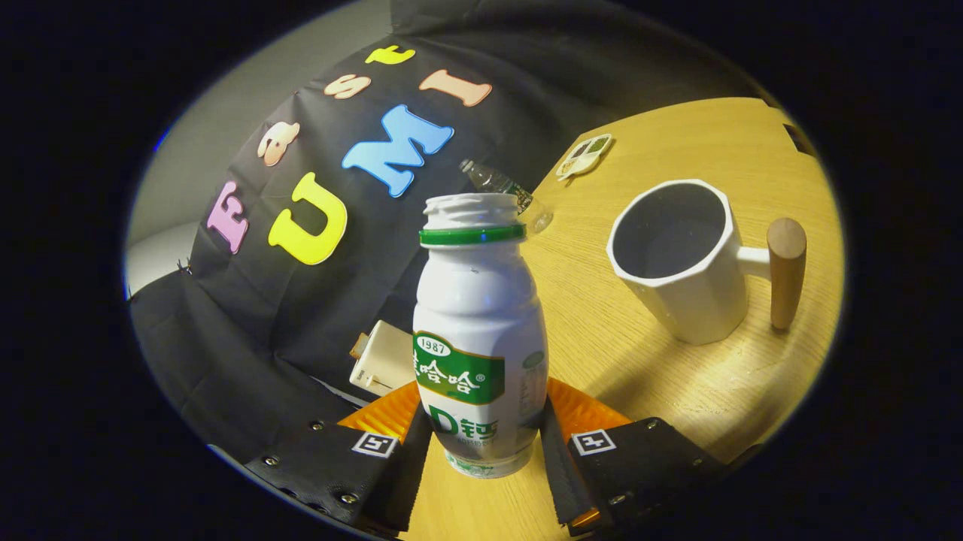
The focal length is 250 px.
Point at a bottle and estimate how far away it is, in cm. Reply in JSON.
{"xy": [479, 321], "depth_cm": 7.7}
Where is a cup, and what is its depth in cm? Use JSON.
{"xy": [697, 297], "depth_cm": 6.5}
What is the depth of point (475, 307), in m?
0.077
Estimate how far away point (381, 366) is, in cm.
42.3
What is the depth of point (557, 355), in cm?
22.3
